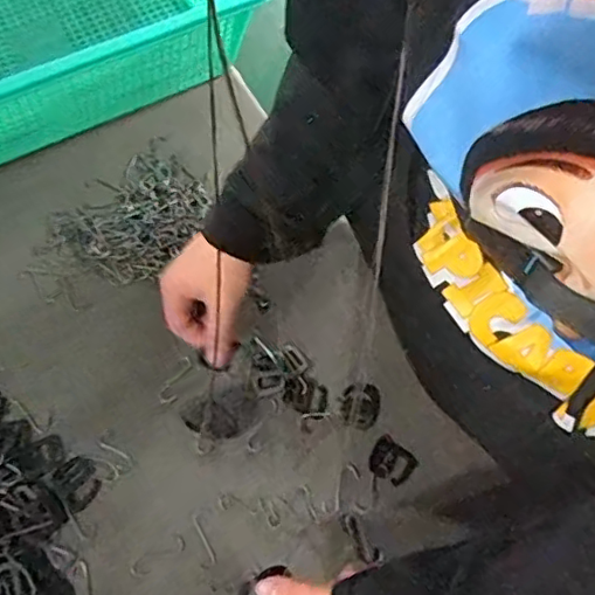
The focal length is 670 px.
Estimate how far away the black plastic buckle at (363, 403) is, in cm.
50.9
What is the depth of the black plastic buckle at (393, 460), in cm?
49.1
